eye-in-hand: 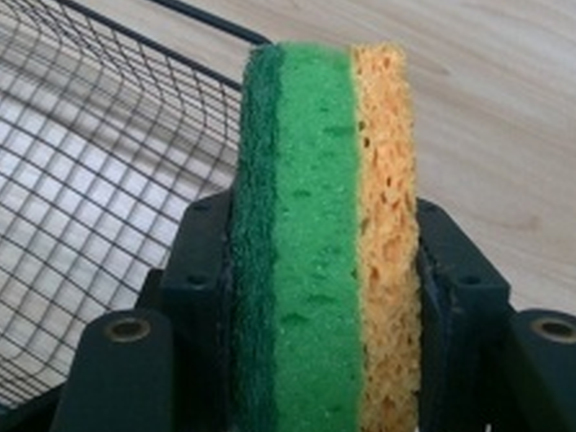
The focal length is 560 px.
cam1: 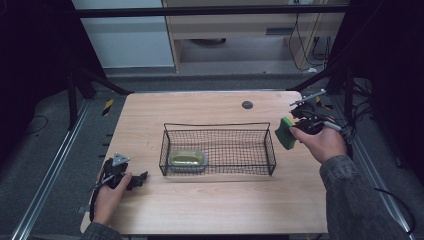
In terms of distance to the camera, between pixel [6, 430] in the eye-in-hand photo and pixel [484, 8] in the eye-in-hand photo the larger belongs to pixel [484, 8] in the eye-in-hand photo.
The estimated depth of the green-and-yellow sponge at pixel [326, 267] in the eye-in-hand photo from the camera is 7.7cm.
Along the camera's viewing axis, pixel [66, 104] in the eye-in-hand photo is 28.6cm out.
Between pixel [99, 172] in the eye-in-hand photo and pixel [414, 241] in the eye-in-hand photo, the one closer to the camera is pixel [414, 241] in the eye-in-hand photo.
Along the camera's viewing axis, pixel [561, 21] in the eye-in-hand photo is 32.9cm out.
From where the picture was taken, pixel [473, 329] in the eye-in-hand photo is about 7.6cm away.
